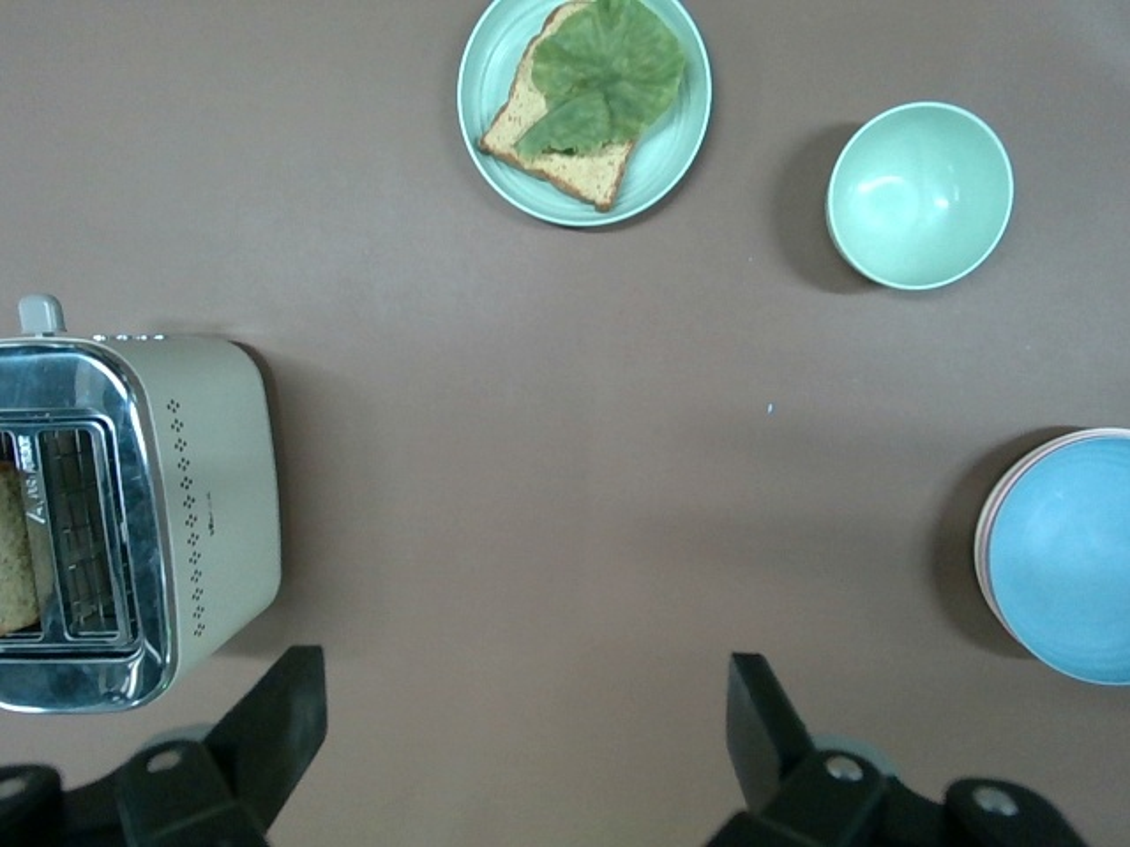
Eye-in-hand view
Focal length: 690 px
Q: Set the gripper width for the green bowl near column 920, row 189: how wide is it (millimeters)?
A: Approximately 135mm.
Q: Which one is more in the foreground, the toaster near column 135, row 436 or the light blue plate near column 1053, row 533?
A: The toaster.
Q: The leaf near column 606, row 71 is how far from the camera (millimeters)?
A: Approximately 527mm.
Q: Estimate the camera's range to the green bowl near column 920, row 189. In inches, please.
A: Approximately 21.3in.
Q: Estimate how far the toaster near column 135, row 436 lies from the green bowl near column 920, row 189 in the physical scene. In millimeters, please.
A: Approximately 599mm.
